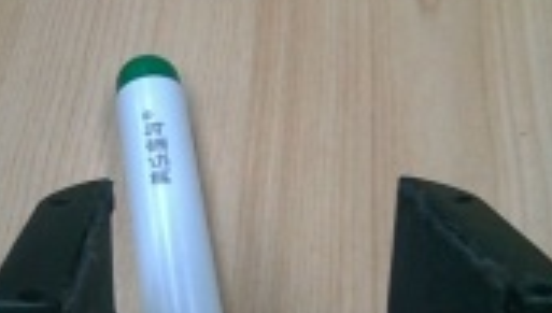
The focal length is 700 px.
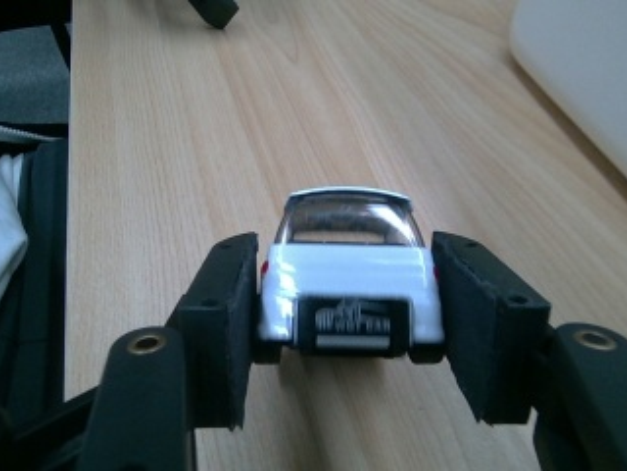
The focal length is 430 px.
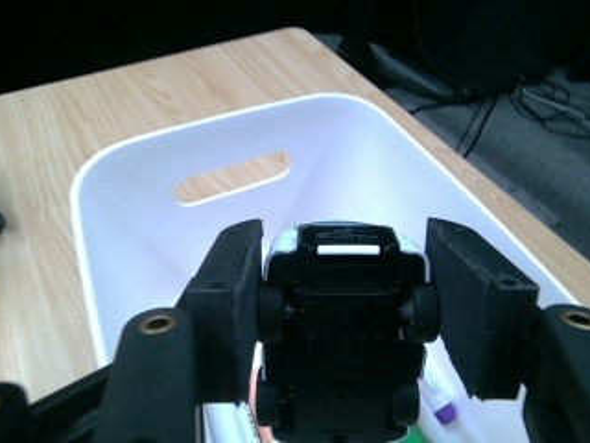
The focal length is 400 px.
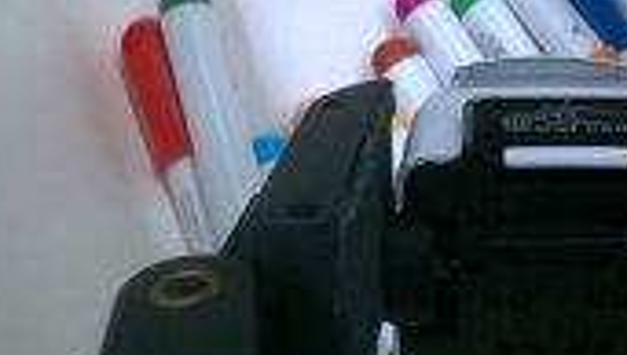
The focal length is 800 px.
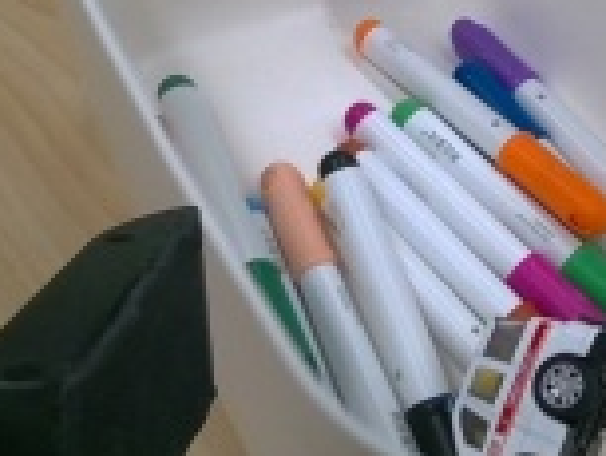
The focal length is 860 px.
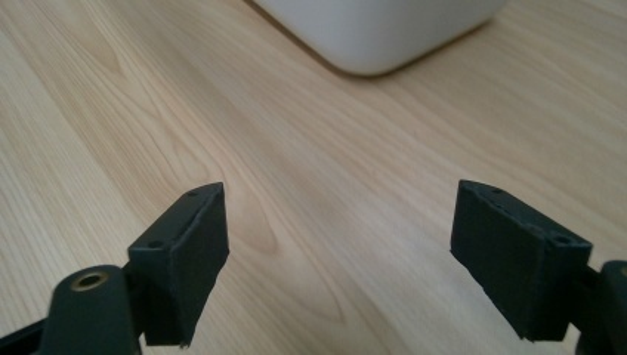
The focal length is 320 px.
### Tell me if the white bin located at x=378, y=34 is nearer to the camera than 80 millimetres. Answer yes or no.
no

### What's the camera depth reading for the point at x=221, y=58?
211 millimetres

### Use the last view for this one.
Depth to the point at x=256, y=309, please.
127 millimetres

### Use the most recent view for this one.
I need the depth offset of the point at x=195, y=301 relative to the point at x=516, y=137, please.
-113 millimetres

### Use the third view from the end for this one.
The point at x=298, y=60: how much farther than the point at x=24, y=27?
63 millimetres

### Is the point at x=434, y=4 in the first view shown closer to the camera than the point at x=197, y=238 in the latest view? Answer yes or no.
no

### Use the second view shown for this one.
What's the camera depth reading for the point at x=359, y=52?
254 millimetres

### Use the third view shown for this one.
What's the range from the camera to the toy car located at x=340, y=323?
92 millimetres

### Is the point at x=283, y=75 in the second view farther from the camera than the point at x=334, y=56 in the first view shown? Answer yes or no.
yes

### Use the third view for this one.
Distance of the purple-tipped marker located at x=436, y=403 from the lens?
263 millimetres

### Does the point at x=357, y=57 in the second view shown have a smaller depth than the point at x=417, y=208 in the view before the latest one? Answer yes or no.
yes

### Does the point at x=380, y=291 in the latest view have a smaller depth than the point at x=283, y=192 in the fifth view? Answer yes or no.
yes

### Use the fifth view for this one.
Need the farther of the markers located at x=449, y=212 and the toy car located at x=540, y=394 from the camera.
the markers

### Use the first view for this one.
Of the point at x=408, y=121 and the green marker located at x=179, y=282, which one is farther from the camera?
the point at x=408, y=121

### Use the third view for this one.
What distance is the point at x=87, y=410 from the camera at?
65 millimetres

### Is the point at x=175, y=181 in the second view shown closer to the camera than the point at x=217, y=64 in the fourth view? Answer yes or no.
yes

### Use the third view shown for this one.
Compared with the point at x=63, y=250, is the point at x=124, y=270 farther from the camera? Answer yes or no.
no

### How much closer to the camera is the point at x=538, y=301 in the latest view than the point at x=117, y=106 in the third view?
403 millimetres

